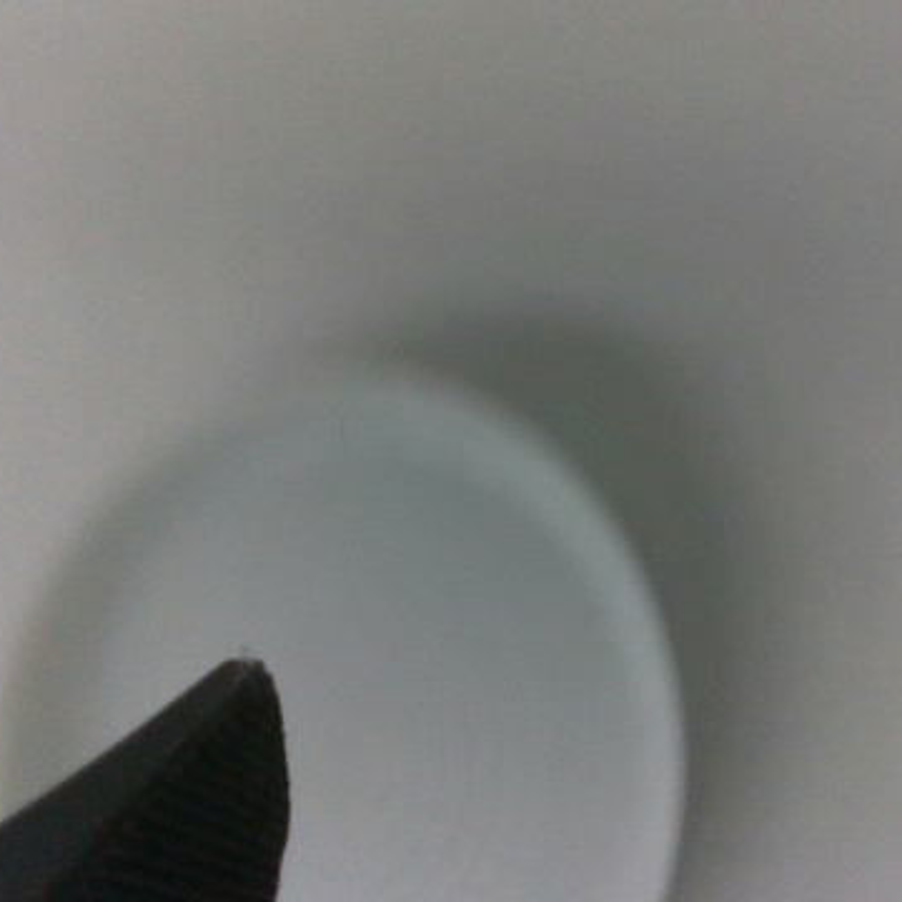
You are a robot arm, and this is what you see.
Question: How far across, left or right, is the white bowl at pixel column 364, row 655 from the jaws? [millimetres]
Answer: left by 57 mm

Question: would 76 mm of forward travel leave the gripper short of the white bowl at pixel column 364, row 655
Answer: yes

